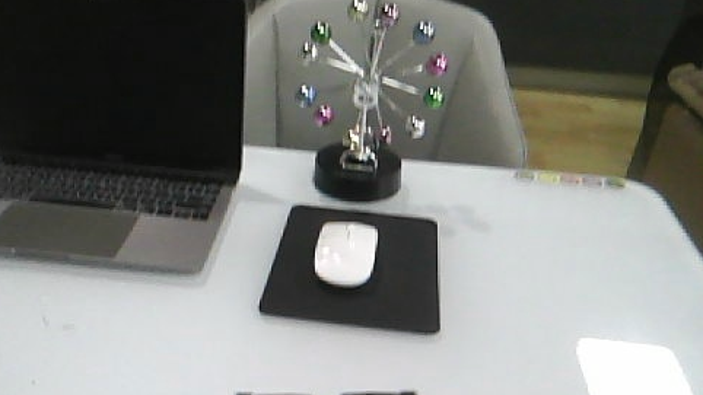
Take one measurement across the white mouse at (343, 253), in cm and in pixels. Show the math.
True size: about 5.8 cm
Edges: (315, 249), (374, 258)
Size in pixels = sqrt((374 - 315)^2 + (258 - 249)^2) = 60 px
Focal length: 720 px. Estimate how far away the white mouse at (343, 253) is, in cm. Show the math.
Distance from the camera = focal length * true size / size in pixels = 720 * 5.8 / 60 = 69.6 cm
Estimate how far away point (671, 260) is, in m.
0.760
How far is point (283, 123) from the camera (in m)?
1.087
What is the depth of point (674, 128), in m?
1.632
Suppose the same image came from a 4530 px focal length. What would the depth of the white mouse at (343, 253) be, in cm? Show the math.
Distance from the camera = focal length * true size / size in pixels = 4530 * 5.8 / 60 = 437.9 cm
